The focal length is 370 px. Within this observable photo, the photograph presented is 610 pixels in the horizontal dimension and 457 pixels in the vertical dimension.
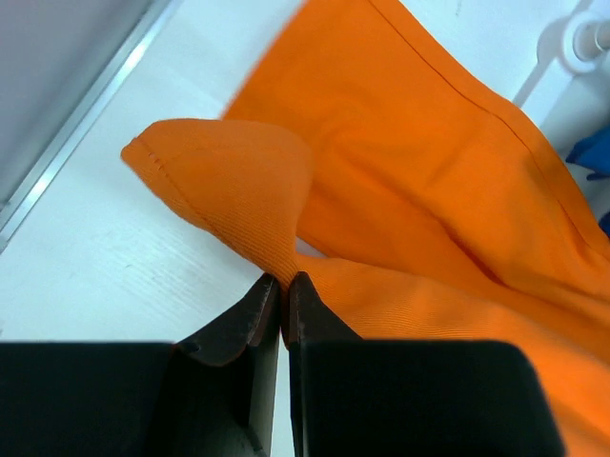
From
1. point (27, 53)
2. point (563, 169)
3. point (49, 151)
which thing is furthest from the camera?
point (563, 169)

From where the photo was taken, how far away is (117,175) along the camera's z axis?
31.7 centimetres

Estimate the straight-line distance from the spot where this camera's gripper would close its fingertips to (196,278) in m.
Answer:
0.213

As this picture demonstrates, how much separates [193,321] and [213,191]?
0.236m

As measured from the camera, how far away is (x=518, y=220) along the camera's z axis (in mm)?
353

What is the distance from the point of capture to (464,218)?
0.345 m

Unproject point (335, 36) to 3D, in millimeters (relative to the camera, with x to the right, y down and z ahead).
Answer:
(30, -178, 332)

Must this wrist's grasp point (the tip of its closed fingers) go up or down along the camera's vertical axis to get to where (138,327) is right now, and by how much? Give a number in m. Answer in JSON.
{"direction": "down", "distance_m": 0.068}

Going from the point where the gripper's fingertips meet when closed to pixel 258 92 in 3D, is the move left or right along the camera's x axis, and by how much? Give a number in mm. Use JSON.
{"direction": "left", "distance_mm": 32}

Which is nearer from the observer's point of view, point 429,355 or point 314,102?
point 429,355

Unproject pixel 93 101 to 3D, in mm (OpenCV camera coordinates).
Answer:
(-176, -113, 312)

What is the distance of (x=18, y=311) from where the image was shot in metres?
0.317

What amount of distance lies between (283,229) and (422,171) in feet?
0.781

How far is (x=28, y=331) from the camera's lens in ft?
1.053

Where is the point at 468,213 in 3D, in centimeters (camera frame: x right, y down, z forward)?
(15.5, -2.0, 34.5)

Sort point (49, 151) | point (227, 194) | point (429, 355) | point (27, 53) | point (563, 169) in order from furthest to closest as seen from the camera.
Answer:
point (563, 169) → point (49, 151) → point (27, 53) → point (227, 194) → point (429, 355)

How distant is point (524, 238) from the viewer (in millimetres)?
352

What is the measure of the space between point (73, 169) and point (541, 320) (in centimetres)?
45.3

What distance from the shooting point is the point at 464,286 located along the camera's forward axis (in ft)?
1.162

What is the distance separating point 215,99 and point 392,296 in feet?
0.742

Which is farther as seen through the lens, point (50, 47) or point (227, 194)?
point (50, 47)

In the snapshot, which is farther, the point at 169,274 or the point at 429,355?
the point at 169,274

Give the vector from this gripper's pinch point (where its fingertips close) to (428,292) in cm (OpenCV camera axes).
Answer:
(11.4, 3.2, 16.7)

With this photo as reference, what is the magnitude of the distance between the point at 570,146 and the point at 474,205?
0.145 metres

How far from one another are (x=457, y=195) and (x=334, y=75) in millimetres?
158

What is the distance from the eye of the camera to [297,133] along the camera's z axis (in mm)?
325

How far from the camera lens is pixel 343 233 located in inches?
13.13
